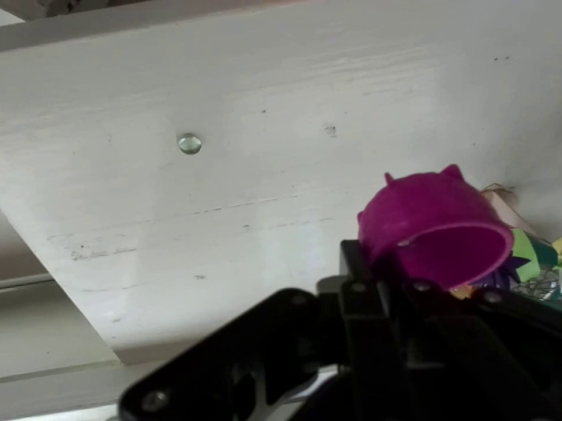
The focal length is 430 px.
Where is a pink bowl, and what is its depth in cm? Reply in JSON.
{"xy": [425, 204], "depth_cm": 15.2}
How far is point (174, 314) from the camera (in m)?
0.54
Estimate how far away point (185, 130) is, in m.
0.37
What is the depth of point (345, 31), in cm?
32.3
